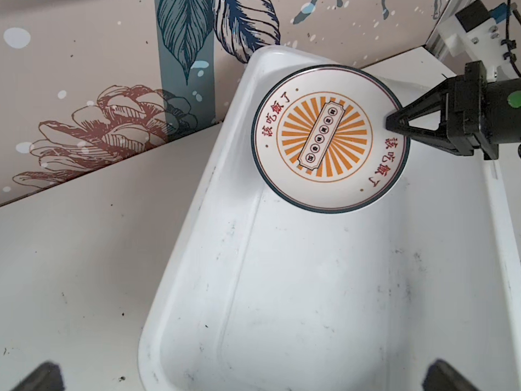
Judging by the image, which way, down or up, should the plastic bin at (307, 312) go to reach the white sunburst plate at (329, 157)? Up.
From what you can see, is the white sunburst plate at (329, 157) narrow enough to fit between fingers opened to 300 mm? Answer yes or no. Yes.
